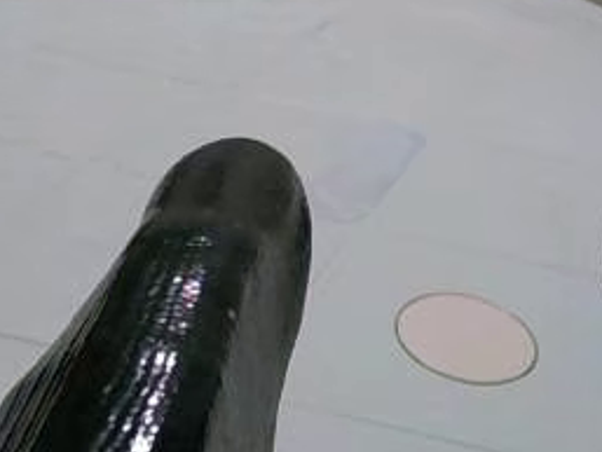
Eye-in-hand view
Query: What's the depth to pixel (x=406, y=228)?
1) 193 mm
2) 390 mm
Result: 2
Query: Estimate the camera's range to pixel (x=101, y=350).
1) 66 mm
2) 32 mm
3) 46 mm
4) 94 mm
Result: 1
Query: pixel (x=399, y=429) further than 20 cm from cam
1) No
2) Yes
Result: 2
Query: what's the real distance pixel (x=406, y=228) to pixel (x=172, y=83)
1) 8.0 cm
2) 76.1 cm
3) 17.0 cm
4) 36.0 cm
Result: 3
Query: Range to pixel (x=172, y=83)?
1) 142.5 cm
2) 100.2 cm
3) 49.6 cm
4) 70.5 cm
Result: 3
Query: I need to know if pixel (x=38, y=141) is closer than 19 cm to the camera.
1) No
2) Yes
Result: 1
